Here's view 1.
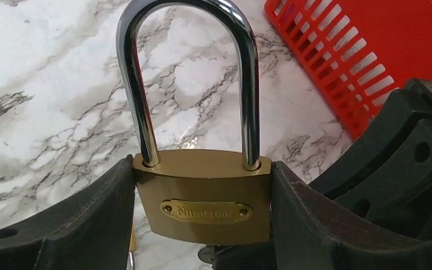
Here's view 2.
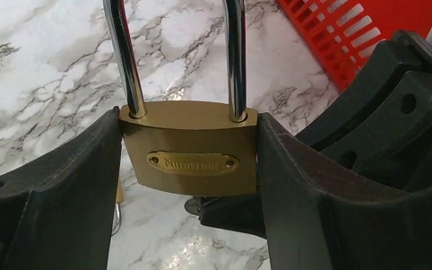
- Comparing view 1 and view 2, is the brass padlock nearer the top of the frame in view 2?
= yes
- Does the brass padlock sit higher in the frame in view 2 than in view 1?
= yes
